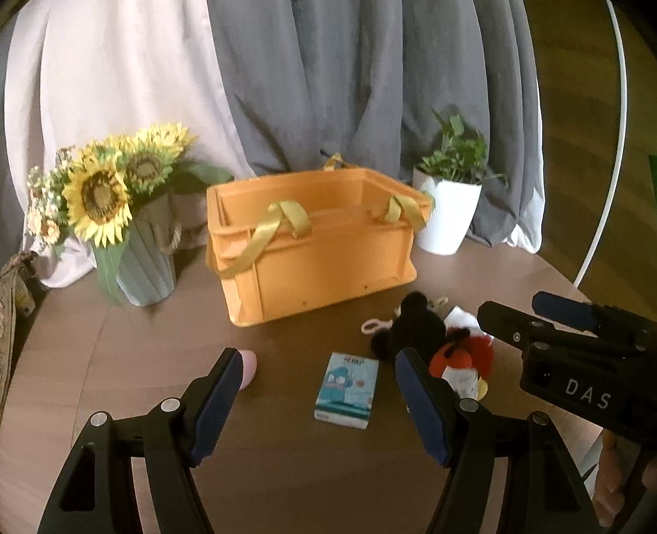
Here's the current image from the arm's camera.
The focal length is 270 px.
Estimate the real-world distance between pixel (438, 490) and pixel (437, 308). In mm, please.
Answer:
My estimate is 211 millimetres.
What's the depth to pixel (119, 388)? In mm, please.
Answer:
I'd say 232 millimetres.
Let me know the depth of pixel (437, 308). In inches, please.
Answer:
About 12.2 inches.
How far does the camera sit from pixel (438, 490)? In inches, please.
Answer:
About 6.6 inches from the camera.
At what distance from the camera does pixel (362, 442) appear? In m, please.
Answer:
0.216 metres, roughly.
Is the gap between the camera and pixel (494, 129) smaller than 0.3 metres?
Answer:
Nope.
